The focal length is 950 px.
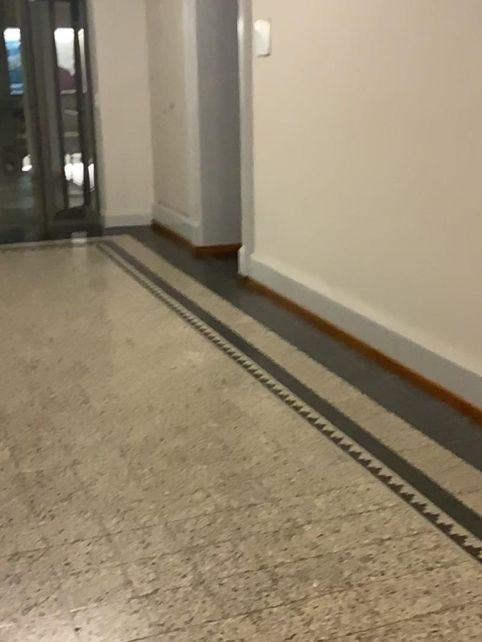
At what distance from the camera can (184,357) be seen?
191 inches

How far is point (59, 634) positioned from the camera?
256 cm

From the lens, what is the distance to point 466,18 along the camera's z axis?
3.96m

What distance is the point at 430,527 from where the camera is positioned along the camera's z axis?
10.1ft

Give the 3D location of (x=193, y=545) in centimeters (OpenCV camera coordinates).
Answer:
(-15, 71, 303)

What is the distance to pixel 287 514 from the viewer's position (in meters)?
3.22

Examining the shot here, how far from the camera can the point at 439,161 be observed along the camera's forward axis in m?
4.27

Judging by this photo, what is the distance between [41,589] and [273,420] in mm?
1481

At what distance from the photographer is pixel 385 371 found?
4.62 metres

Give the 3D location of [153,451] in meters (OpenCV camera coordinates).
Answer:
(-0.34, 0.51, 3.74)

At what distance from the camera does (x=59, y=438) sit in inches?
153

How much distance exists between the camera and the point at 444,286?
14.2 feet

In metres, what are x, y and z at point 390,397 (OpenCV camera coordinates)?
(0.67, 0.34, 4.24)
